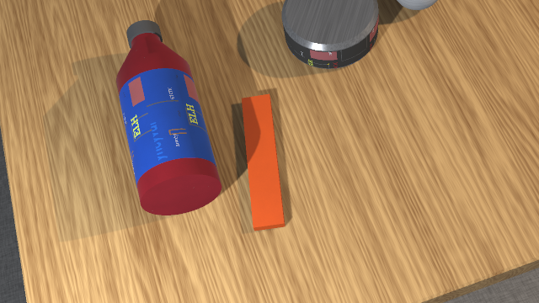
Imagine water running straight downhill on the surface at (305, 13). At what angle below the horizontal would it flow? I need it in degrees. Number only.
0
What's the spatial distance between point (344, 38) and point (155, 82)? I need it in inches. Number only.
6.4
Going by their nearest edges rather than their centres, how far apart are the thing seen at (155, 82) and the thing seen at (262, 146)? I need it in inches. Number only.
1.0
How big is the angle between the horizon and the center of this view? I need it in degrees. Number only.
62
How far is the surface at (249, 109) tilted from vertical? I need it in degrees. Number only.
90
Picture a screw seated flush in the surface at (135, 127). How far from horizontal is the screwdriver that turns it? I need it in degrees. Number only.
51
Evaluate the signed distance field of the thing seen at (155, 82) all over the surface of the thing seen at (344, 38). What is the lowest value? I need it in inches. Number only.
3.5
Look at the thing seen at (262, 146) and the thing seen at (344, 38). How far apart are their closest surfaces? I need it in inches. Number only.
1.8
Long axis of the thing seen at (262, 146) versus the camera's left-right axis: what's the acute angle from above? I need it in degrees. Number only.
85
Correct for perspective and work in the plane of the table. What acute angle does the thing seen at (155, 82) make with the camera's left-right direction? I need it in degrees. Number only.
75
